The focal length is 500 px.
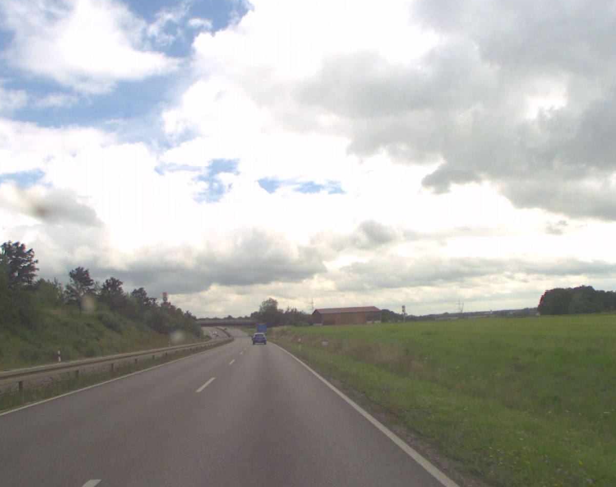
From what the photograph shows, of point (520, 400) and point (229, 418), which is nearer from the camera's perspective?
point (229, 418)

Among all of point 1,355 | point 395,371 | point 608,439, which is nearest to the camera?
point 608,439

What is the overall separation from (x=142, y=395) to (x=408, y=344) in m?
16.5

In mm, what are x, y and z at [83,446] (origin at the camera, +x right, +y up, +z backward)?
(-3063, -2689, -6171)

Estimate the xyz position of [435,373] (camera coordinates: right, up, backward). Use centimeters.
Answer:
(425, -436, -1687)

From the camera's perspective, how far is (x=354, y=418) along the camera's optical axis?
8420 millimetres

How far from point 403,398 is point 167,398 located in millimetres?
5433

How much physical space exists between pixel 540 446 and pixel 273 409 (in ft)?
15.5

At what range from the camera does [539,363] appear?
1364cm

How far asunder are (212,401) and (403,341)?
1834cm

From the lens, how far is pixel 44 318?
53564mm

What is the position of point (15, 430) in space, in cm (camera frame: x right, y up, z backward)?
(-479, -297, -734)

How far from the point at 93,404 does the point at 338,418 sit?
224 inches

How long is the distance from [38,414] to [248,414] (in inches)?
166

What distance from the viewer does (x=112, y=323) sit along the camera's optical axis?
75.9 meters

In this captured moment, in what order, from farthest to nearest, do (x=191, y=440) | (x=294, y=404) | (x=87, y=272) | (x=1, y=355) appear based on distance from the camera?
(x=87, y=272) > (x=1, y=355) > (x=294, y=404) > (x=191, y=440)

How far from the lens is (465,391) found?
45.7 ft

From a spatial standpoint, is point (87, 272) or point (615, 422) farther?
point (87, 272)

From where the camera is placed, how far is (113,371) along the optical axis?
63.0 ft

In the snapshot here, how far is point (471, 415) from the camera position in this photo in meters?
9.31

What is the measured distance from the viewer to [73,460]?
555 cm

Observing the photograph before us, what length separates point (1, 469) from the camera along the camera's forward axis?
17.0 feet

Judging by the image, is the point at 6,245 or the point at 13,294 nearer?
the point at 13,294
